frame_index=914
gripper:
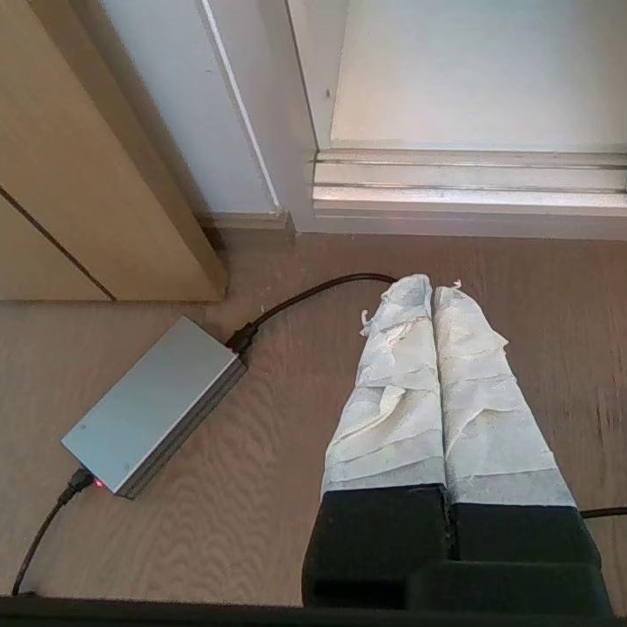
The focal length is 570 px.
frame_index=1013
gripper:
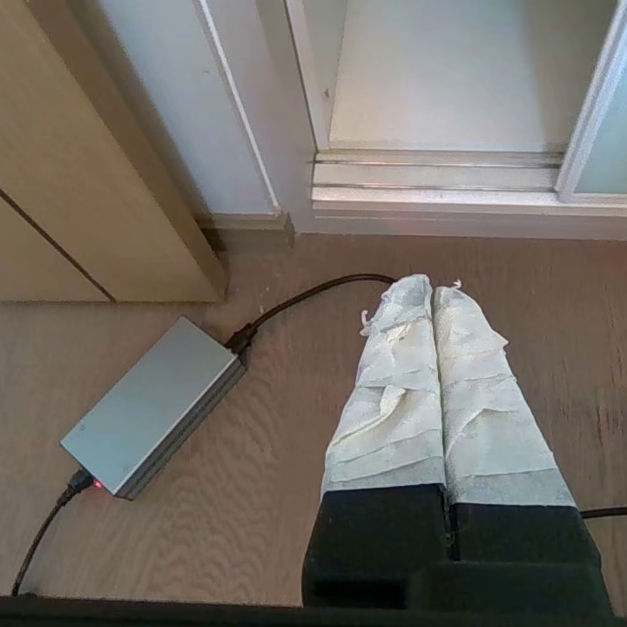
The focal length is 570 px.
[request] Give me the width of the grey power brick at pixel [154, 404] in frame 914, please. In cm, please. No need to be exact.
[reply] 11 cm.
